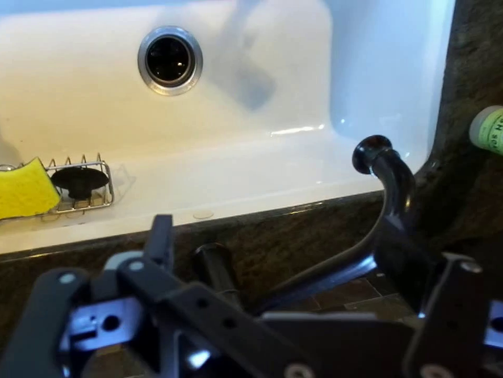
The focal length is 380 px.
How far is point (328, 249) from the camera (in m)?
0.598
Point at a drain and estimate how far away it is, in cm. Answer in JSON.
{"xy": [169, 53], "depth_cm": 65.4}
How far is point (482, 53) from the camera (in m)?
0.524
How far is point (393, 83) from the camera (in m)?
0.610
